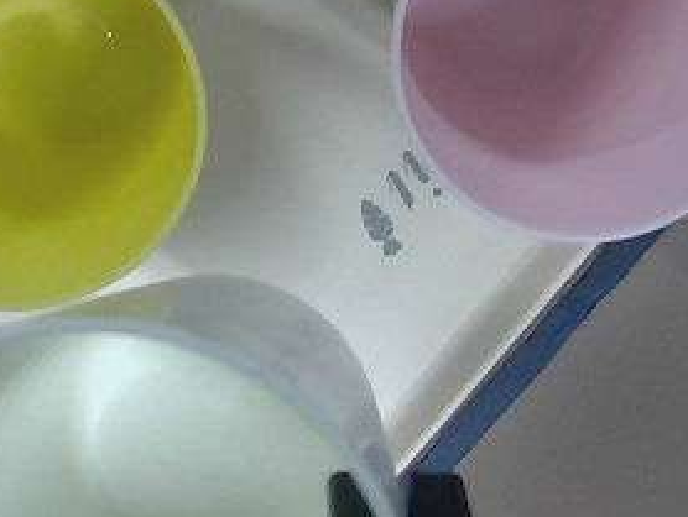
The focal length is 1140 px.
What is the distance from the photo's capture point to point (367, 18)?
275mm

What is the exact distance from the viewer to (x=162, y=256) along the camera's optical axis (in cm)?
29.2

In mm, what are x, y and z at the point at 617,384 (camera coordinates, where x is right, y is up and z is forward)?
(73, -33, 315)

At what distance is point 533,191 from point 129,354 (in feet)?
0.287

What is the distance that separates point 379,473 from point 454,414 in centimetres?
16.7

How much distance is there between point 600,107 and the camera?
0.852 ft

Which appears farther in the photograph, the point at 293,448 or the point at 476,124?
the point at 476,124

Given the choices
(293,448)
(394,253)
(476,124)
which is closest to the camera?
(293,448)

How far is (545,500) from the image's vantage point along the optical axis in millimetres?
324

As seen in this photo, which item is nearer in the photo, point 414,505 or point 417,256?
point 414,505

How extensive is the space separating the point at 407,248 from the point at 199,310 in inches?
4.69

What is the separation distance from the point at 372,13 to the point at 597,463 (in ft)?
0.456

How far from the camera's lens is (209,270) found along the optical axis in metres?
0.294

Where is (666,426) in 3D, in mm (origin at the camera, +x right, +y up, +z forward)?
(88, -45, 321)

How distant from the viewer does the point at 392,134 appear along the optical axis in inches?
11.28

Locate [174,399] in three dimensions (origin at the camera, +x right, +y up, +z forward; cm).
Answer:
(-3.2, -2.6, 22.0)

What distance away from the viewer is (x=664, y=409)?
31.9cm

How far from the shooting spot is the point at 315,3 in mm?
273

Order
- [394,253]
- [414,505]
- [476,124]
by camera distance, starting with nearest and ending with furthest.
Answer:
[414,505], [476,124], [394,253]

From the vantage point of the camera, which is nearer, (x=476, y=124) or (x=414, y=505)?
(x=414, y=505)

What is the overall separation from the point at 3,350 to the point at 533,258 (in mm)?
153

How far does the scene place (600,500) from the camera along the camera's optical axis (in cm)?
32.6

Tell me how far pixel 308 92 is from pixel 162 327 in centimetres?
13.7
